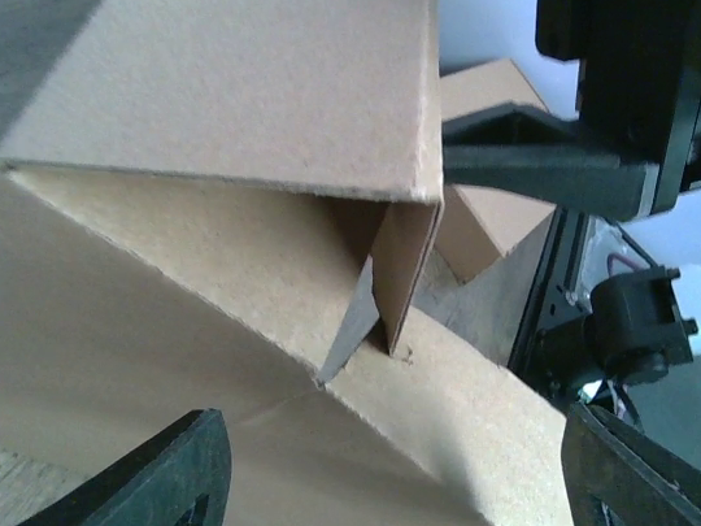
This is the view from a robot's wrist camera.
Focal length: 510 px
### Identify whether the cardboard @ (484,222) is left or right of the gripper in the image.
Right

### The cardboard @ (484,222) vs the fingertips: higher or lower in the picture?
Higher

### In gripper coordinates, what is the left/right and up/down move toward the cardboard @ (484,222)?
Right 3.3 in; down 3.9 in

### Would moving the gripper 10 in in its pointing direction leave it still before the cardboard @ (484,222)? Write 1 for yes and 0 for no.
1

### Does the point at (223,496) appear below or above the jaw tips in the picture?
Below

